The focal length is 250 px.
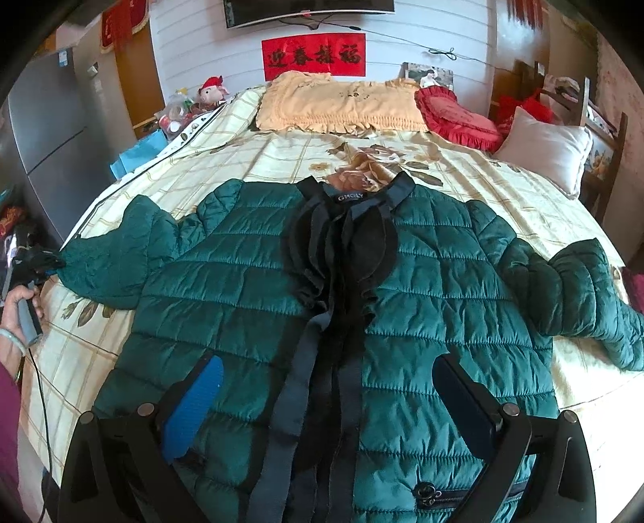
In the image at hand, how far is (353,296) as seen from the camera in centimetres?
22.5

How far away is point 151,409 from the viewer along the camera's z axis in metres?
0.06

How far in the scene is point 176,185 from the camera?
500 millimetres

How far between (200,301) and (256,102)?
1034 mm

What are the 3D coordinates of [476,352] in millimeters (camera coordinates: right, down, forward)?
(135, 62, 186)

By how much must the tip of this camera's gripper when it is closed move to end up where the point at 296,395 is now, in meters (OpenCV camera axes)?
(-0.022, 0.046, 0.040)

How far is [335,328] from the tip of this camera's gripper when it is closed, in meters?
0.08

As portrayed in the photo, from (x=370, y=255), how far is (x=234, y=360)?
0.17 metres

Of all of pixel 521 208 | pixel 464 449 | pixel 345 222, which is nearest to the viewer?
pixel 464 449

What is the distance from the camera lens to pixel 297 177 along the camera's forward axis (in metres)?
0.45

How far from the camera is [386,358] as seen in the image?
18.8 cm

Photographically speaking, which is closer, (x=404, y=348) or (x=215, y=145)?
(x=404, y=348)

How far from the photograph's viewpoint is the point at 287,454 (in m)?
0.14

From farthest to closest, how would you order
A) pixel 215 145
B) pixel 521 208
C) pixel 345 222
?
pixel 215 145, pixel 521 208, pixel 345 222

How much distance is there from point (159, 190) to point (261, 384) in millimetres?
582

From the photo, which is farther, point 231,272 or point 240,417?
point 231,272

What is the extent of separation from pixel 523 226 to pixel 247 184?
48.5cm

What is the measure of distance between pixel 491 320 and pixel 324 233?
7.87 inches

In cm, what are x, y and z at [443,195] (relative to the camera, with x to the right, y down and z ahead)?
(17.5, -12.8, 32.0)

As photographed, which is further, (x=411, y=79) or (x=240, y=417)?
(x=411, y=79)

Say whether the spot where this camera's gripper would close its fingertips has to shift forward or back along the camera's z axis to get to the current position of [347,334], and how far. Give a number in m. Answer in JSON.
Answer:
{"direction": "forward", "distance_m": 0.075}

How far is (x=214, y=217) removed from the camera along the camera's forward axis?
1.053ft

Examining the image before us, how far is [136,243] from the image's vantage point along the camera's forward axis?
0.27 metres

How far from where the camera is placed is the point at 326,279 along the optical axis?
0.774ft

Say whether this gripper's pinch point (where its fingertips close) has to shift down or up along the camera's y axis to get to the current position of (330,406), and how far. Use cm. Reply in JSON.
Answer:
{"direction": "down", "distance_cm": 5.5}

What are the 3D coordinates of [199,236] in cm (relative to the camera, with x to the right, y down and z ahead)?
(-16.6, -6.2, 29.9)

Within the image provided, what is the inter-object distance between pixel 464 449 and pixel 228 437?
175 mm
